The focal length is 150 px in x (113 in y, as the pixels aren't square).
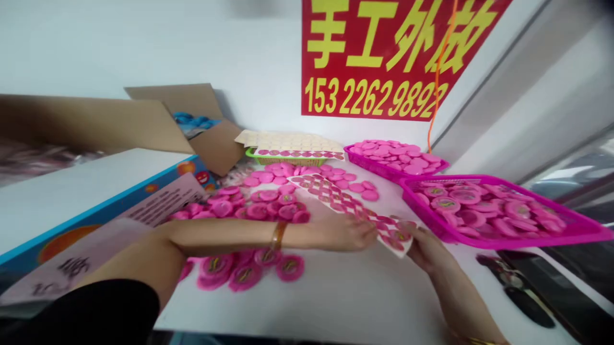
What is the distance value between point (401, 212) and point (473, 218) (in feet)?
0.493

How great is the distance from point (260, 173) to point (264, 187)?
7.9 centimetres

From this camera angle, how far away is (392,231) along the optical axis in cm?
30.9

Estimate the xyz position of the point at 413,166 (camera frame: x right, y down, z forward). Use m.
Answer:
(0.344, -0.023, 0.502)

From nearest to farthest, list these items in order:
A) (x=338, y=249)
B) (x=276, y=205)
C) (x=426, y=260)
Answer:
(x=338, y=249), (x=426, y=260), (x=276, y=205)

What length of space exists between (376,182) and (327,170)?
0.200 meters

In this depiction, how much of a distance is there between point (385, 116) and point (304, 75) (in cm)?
41.7

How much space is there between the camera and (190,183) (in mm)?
398

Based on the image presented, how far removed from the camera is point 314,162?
0.637 m

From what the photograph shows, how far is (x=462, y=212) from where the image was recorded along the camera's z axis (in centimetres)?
37.1

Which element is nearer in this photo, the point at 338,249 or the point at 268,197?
the point at 338,249

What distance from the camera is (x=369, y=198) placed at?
502 millimetres

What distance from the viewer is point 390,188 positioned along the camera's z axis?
552 millimetres

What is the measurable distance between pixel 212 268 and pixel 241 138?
0.581 meters

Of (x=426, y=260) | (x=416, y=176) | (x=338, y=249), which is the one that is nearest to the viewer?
(x=338, y=249)

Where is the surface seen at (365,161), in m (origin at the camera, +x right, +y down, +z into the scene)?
(0.228, -0.055, 0.624)

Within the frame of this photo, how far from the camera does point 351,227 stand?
23.2 cm

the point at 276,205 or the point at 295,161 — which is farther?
the point at 295,161

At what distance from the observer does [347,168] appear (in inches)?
26.68

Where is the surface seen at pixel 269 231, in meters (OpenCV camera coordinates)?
(-0.067, 0.129, 0.245)

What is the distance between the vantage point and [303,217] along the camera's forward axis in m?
0.396

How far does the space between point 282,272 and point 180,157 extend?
501mm
